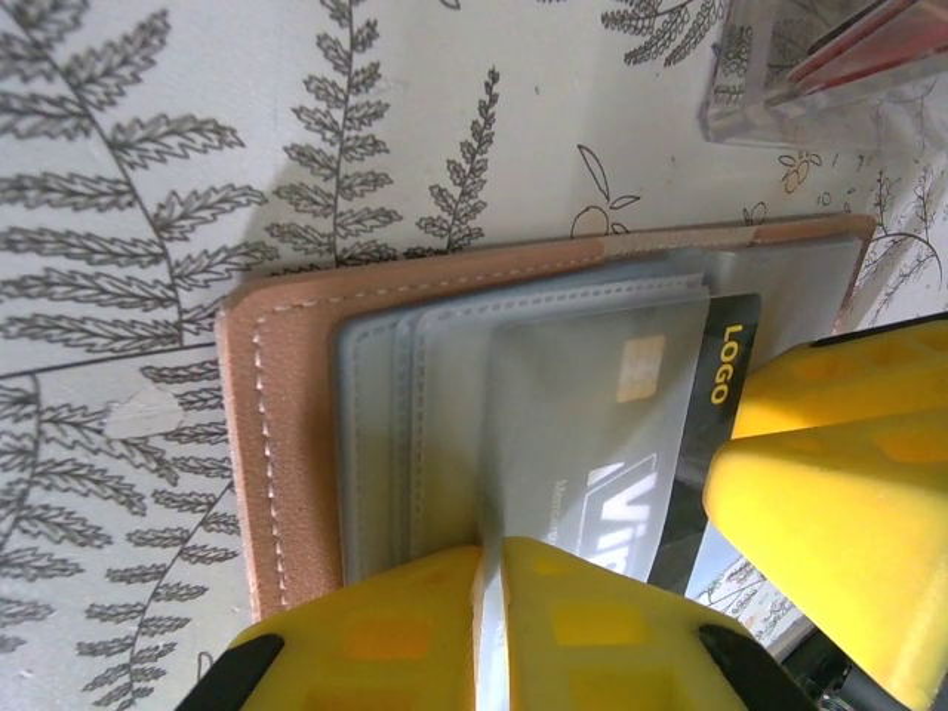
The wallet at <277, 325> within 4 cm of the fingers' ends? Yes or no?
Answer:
No.
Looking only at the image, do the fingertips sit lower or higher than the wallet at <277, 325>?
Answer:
Lower.
